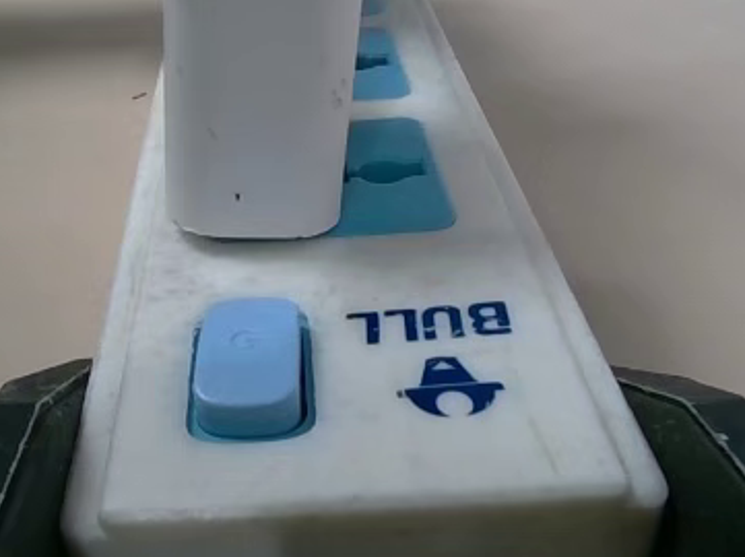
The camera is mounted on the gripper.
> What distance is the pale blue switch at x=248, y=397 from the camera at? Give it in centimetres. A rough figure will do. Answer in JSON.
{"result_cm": 7}
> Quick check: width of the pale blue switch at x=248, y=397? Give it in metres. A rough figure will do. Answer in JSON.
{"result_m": 0.01}
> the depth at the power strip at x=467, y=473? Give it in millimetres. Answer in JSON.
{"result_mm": 72}
